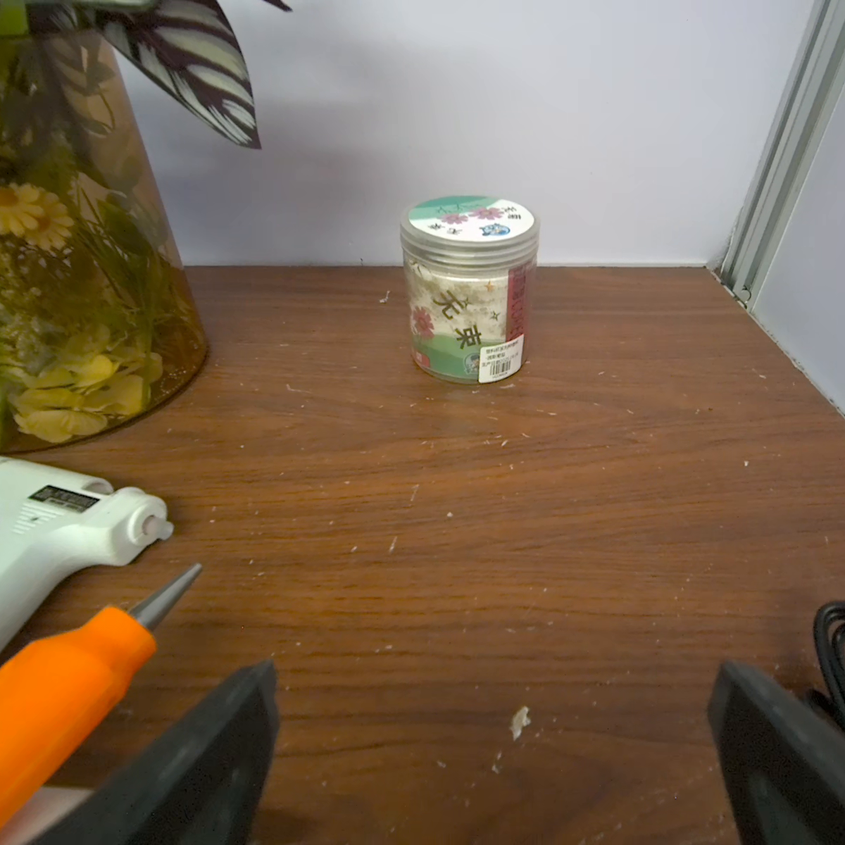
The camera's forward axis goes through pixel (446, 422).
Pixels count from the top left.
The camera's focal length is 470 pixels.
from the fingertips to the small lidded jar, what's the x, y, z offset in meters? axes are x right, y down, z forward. (-0.010, -0.123, 0.183)
